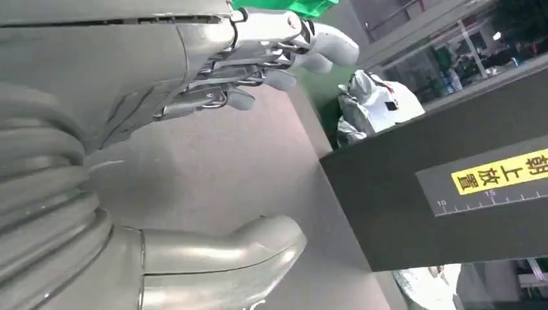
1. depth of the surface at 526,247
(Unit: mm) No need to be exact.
Around 260 millimetres.
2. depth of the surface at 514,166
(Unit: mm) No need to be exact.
Around 248 millimetres.
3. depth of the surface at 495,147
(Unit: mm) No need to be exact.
Around 252 millimetres.
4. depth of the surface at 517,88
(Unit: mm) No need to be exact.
Around 234 millimetres.
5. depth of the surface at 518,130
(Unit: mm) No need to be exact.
Around 240 millimetres.
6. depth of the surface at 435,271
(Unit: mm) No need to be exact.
Around 426 millimetres.
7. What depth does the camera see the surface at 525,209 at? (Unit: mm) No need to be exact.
Around 253 millimetres.
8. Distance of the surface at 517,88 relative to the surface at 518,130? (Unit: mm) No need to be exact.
Around 36 millimetres.
